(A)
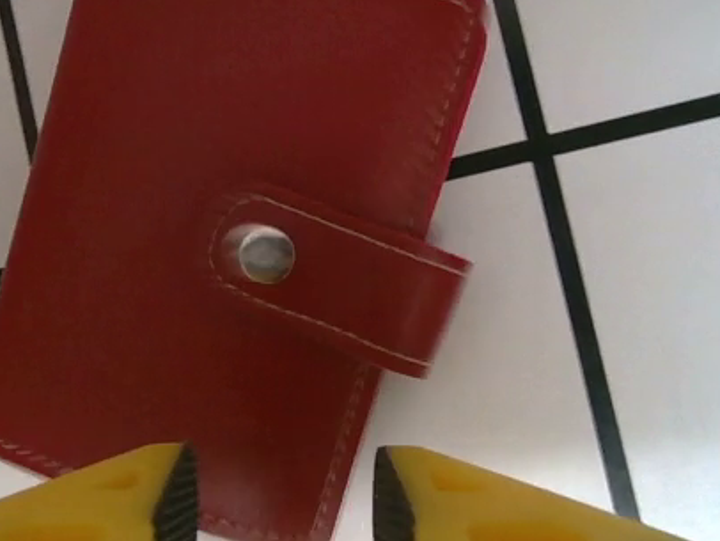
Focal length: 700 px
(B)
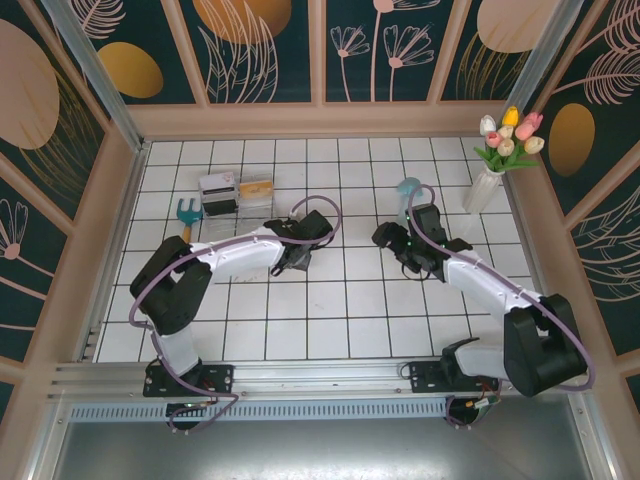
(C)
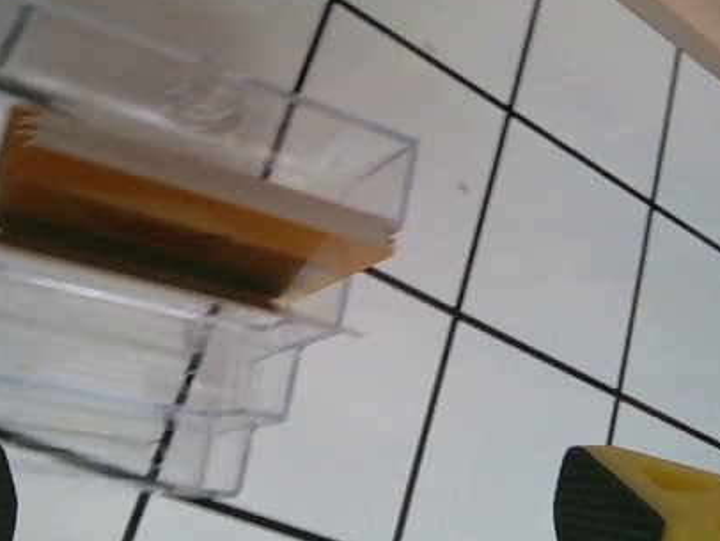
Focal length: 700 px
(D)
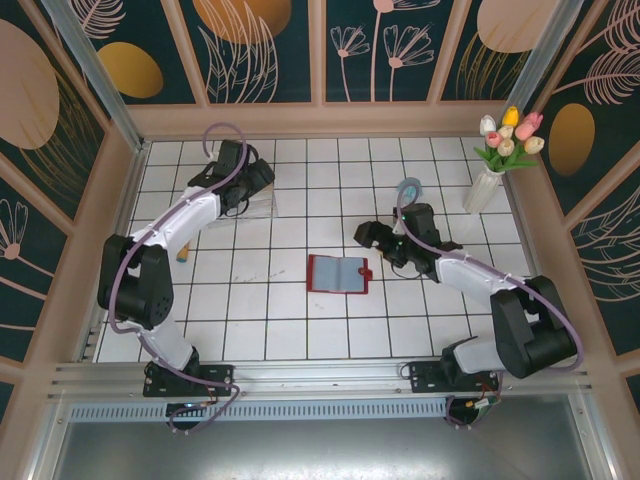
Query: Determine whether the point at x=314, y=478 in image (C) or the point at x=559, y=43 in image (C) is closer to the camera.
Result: the point at x=314, y=478 in image (C)
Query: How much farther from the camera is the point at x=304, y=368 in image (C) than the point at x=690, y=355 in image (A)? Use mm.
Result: 131mm
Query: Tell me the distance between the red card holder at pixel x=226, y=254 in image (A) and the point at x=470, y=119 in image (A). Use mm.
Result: 51mm
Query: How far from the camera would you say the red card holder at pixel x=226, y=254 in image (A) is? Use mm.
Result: 119mm
